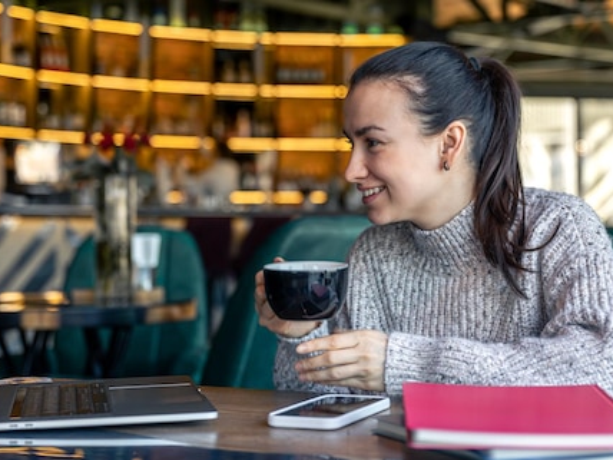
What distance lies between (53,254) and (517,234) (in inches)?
258

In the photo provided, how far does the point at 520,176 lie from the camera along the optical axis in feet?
5.29

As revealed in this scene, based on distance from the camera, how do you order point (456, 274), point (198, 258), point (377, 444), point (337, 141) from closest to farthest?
point (377, 444) → point (456, 274) → point (198, 258) → point (337, 141)

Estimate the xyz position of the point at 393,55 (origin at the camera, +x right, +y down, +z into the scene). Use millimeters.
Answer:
(114, -229, 1568)

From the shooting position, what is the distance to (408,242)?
66.3 inches

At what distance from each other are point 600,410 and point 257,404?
1.43ft

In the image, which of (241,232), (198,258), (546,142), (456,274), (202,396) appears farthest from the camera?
(546,142)

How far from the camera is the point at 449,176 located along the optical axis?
157 centimetres

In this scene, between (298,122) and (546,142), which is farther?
(546,142)

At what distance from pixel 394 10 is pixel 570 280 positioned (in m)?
9.45

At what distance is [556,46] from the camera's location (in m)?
15.2

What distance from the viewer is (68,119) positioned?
9425mm

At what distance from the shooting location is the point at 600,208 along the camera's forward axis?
1786 centimetres

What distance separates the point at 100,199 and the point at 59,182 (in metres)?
4.85

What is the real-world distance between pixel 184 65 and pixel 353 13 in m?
1.68

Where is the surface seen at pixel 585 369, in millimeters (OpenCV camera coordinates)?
(319, 159, 1361)

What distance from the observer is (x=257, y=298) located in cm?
150

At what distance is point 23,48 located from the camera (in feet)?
29.9

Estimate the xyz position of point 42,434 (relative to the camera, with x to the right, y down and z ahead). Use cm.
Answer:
(-25, 20, 116)

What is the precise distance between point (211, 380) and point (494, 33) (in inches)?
425

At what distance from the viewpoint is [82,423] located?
1.17 meters

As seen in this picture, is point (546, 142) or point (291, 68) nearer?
point (291, 68)

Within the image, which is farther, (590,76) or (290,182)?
(590,76)
